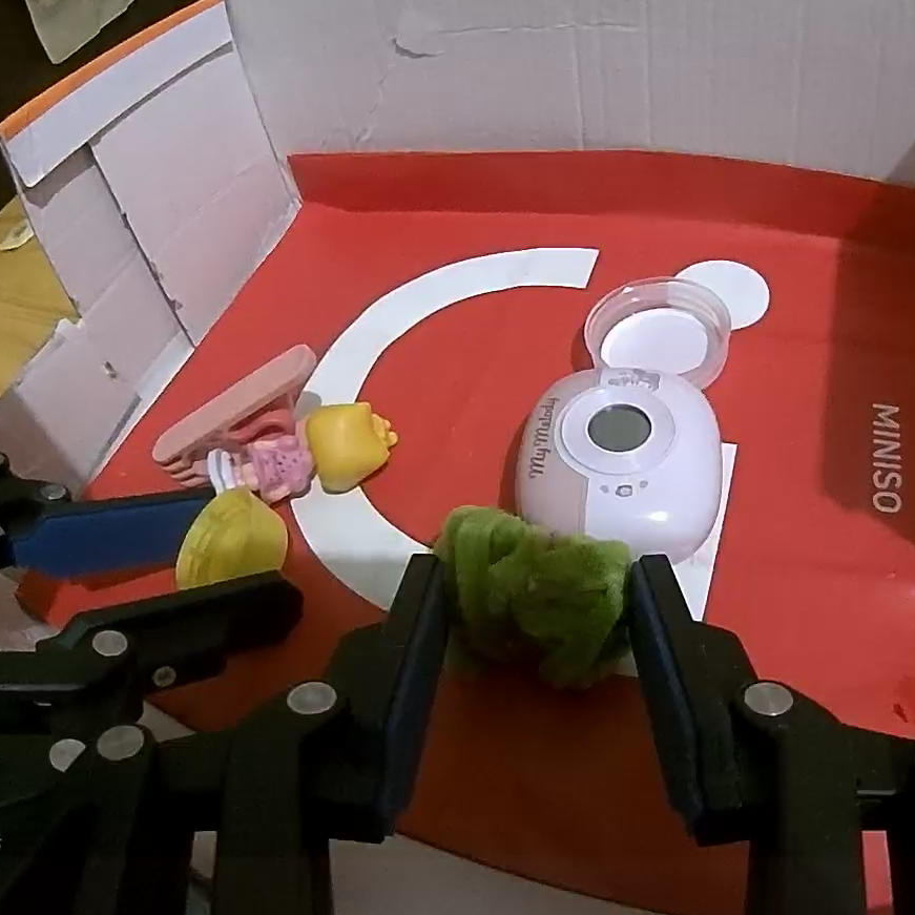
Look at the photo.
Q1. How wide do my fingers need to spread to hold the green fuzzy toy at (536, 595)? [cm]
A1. About 3.2 centimeters.

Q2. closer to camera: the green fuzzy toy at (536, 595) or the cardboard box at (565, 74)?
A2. The green fuzzy toy.

